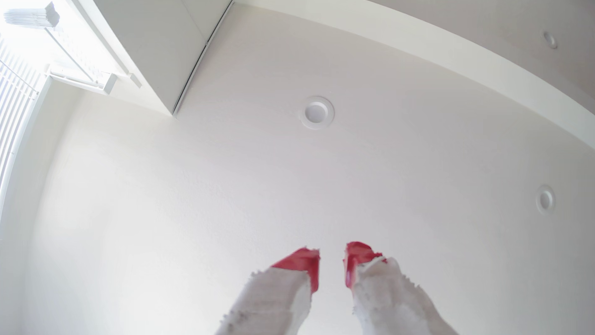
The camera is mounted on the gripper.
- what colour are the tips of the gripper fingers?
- red
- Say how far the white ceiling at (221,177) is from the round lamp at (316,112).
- roughly 165mm
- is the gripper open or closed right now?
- slightly open
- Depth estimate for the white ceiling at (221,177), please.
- roughly 540mm
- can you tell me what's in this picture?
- it's a view looking up at a pale ceiling with round recessed lights, a cabinet and a bright window at the left, and two gripper fingers at the bottom.
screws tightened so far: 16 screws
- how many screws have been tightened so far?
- 16 screws
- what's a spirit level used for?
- it's used to check whether a surface is perfectly horizontal or vertical.
